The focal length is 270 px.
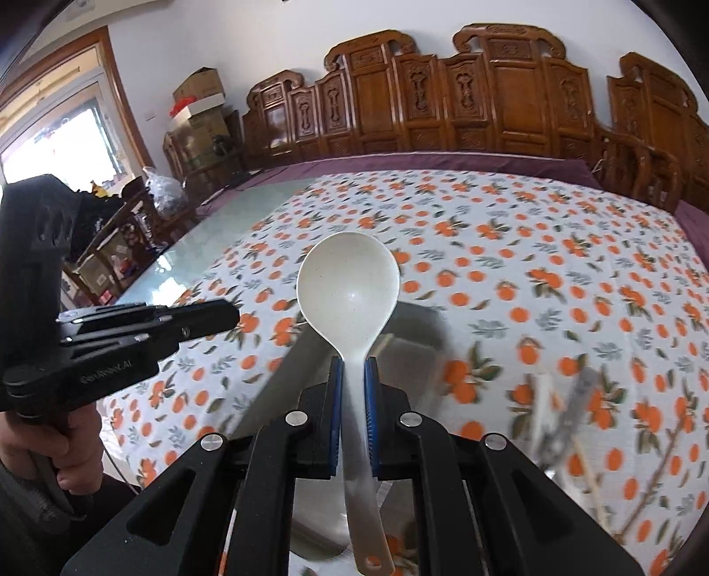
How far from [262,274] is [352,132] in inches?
47.47

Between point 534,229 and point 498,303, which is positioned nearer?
point 498,303

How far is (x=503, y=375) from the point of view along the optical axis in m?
0.212

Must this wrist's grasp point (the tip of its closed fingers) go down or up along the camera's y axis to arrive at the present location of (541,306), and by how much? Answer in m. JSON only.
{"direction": "up", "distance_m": 0.028}

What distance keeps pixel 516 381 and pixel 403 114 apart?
1309mm

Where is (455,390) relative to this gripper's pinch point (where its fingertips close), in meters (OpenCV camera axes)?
(0.088, 0.043, 0.089)

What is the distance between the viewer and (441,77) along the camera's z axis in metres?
0.888

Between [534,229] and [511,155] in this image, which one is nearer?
[534,229]

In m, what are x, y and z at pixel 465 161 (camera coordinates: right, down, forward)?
(0.441, -0.538, 0.911)

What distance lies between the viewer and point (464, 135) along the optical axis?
0.992 meters

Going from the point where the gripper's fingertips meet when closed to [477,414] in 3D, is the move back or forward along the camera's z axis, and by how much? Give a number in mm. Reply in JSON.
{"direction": "forward", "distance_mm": 66}

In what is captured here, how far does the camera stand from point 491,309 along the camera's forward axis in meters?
0.269

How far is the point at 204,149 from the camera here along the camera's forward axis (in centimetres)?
150.6

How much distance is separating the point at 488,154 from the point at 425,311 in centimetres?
107.3

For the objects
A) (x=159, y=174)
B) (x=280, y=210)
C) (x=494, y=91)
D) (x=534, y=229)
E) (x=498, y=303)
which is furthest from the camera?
(x=159, y=174)

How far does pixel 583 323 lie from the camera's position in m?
0.215

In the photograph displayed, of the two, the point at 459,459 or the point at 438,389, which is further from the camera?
the point at 438,389

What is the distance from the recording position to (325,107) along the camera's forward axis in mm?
1263

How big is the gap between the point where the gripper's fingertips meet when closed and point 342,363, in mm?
13

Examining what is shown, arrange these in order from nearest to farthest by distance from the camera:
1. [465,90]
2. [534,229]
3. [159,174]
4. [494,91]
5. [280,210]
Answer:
[534,229]
[280,210]
[494,91]
[465,90]
[159,174]

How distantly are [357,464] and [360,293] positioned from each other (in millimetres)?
84

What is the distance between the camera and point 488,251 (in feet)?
1.099

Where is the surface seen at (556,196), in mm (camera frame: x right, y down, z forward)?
(402, -203, 401)

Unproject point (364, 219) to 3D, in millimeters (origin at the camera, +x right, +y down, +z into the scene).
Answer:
(20, -144, 483)

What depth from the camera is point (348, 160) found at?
4.061ft

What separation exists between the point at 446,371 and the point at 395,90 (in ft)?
4.417

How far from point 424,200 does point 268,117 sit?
1605 mm
